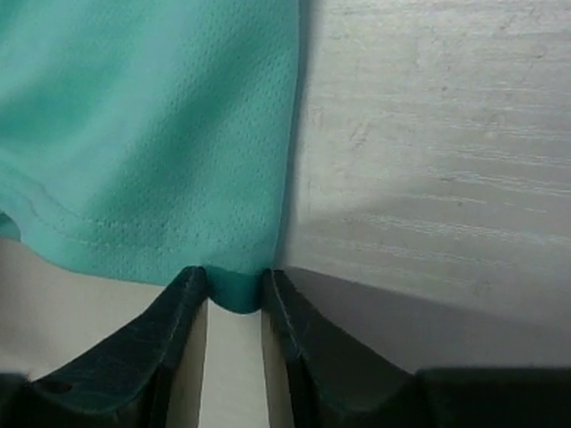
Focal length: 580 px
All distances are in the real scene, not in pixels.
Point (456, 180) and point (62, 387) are 8.5 cm apart.
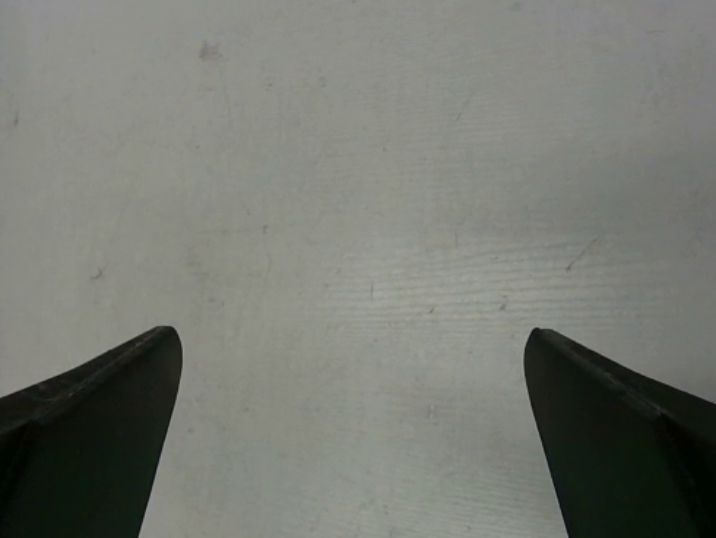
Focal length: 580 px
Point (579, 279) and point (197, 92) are 26.7 cm apart.
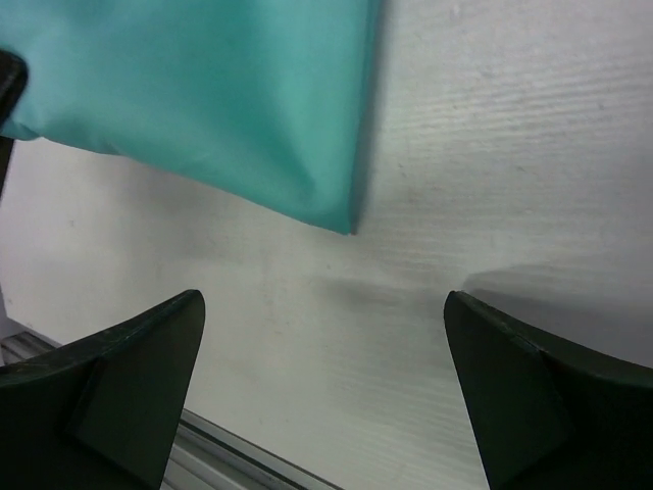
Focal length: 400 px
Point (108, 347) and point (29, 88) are 13.3 cm apart.
